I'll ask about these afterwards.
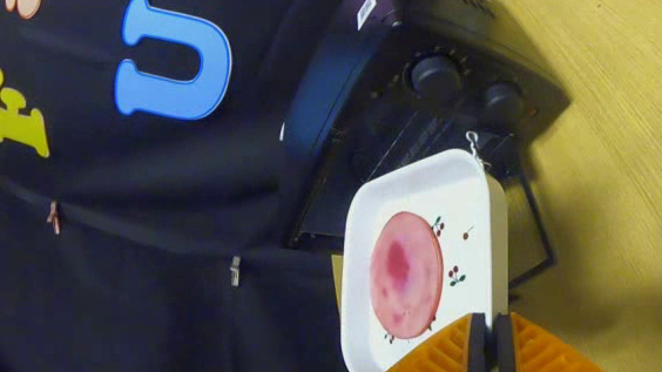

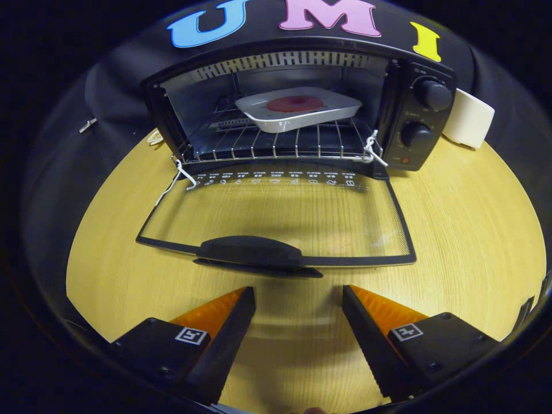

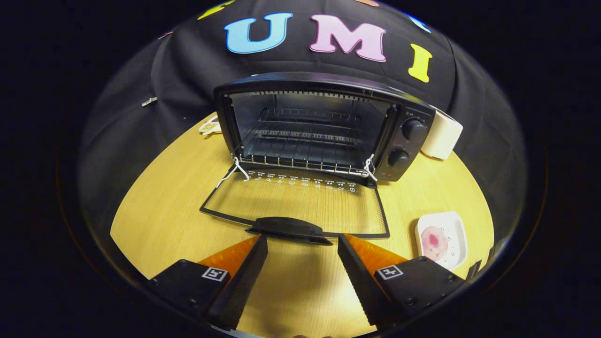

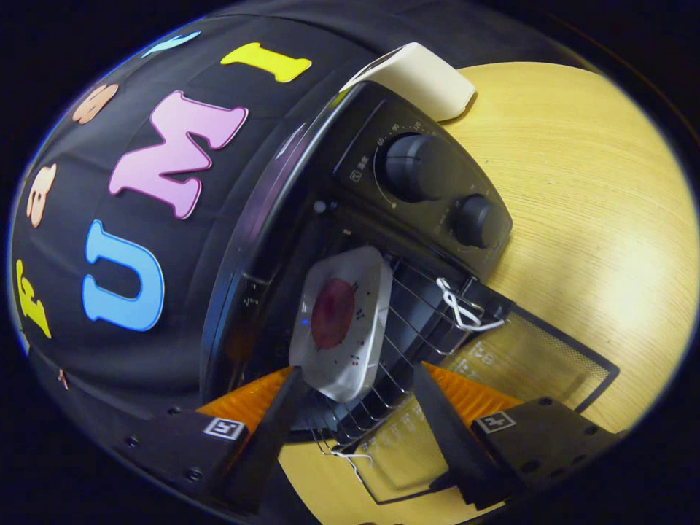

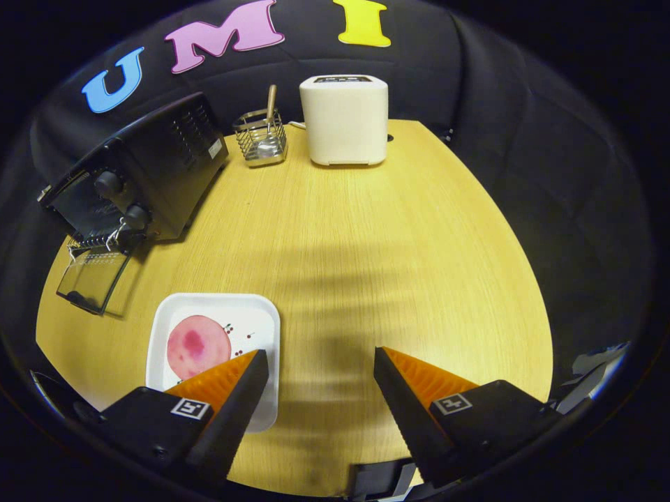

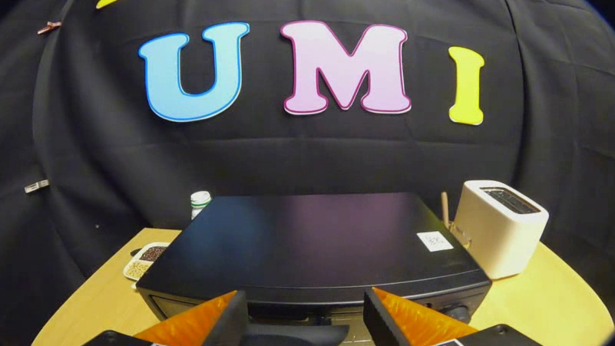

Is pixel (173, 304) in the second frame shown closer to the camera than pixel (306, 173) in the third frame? yes
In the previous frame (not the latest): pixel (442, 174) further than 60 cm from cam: no
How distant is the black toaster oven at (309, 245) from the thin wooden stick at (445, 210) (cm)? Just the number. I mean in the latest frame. 36.8
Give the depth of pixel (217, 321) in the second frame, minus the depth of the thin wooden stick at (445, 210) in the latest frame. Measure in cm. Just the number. -37.6
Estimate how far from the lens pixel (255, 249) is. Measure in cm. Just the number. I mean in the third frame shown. 11.1
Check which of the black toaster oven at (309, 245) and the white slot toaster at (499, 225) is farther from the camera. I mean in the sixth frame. white slot toaster
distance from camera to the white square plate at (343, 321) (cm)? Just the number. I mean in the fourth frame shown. 19.9
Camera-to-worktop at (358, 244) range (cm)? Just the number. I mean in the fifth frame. 24.9
